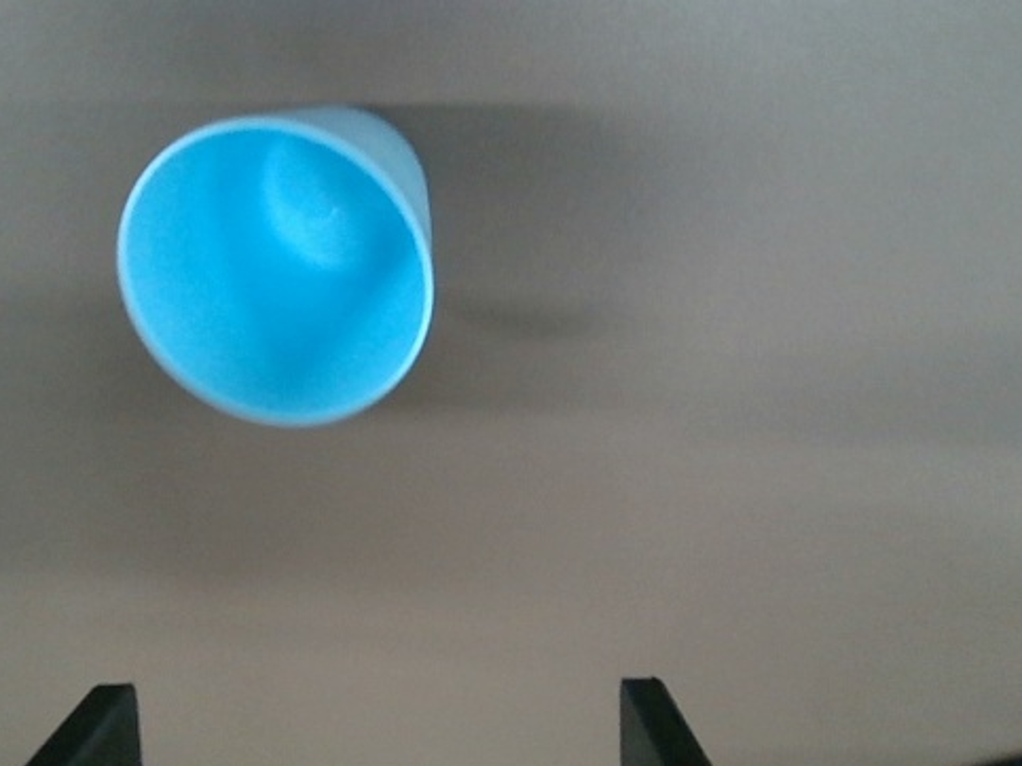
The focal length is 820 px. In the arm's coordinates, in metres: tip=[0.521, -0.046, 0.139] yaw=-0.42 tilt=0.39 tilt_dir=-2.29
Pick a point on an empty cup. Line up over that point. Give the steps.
Empty cup: pixel (280, 269)
Going straight down, the gripper lands at: (452, 362)
Gap right in the picture ≈ -0.058 m
Gap up in the picture ≈ 0.037 m
Picture right, in the arm's axes = (cos(yaw), sin(yaw)) = (cos(-0.42), sin(-0.42)) = (0.913, -0.408)
Picture up, in the arm's axes = (-sin(yaw), cos(yaw)) = (0.408, 0.913)
Move = gap right × picture right + gap up × picture up = -0.058 × (0.913, -0.408) + 0.037 × (0.408, 0.913) = (-0.038, 0.057) m
Goal = tip + move = (0.521, -0.046) + (-0.038, 0.057) = (0.483, 0.011) m
Length of the move = √((-0.038)² + 0.057²) = 0.069 m
Lined up before moving (within 0.02 m)? 0.069 ≥ 0.02, so no
